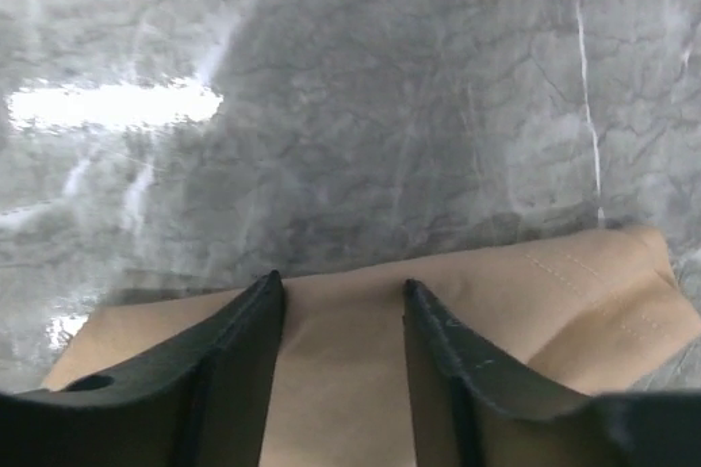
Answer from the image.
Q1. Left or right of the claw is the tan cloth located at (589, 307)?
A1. right

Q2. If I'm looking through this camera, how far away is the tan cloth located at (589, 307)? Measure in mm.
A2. about 163 mm

